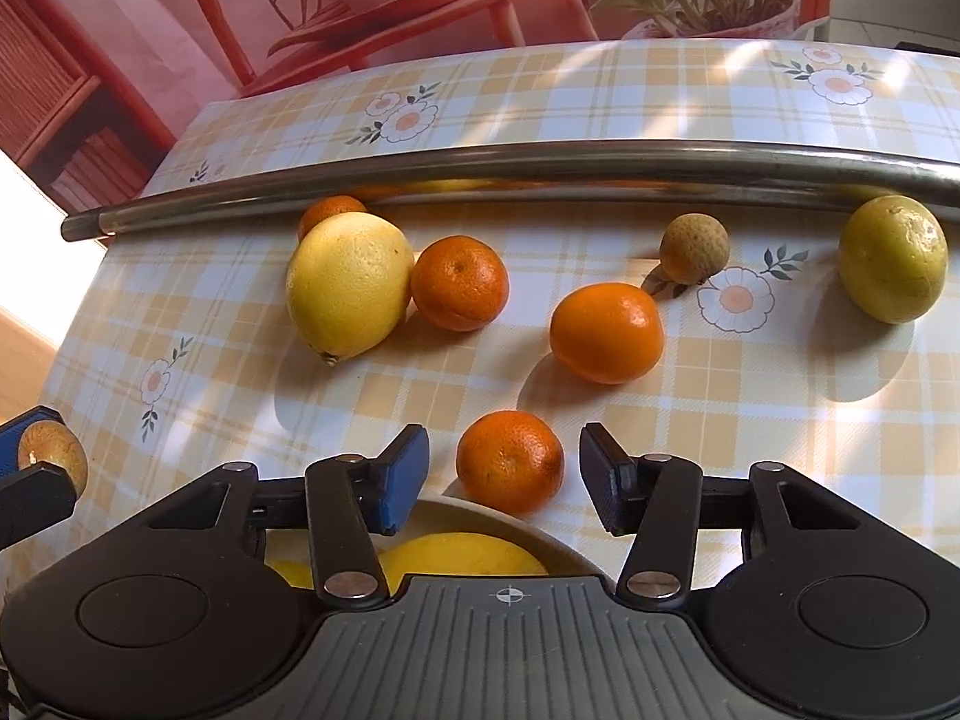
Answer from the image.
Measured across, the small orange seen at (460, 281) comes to 3.8 centimetres.
